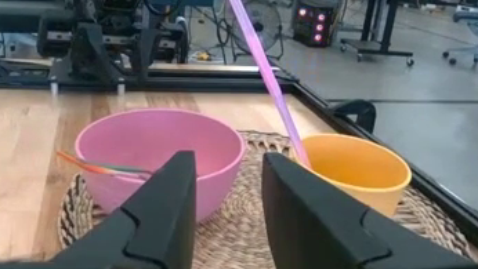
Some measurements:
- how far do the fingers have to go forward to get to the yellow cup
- 21 cm
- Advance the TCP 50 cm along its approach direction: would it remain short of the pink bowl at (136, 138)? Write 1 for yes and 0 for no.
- 0
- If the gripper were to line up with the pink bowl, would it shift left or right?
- Left
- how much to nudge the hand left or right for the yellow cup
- Right 12 cm
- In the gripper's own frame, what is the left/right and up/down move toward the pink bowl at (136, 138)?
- Left 7 cm and down 15 cm
